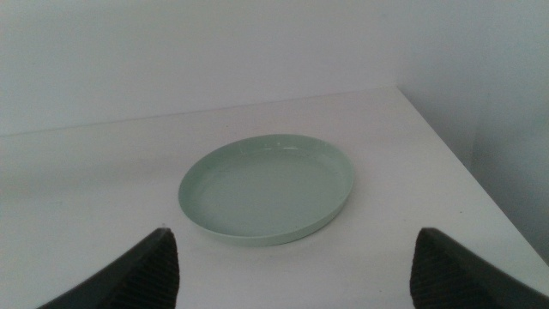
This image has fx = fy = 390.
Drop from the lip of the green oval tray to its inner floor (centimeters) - 1.7 cm
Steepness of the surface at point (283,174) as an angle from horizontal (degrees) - 1 degree
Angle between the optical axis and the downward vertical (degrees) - 59 degrees
